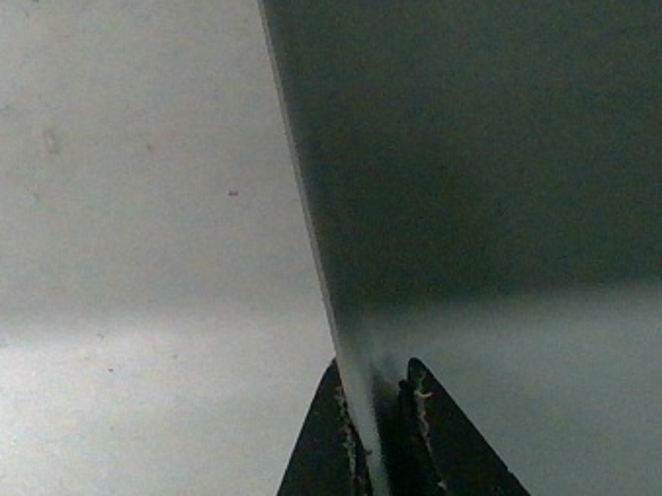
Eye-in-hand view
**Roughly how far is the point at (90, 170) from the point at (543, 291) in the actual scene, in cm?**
16.1 centimetres

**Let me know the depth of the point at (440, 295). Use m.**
Roughly 0.114 metres.

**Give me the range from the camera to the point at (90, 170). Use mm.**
Its depth is about 237 millimetres.

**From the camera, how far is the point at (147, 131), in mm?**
Close to 249 millimetres.

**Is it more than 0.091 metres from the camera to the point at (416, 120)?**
yes

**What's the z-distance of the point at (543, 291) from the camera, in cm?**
Its depth is about 11.9 centimetres.

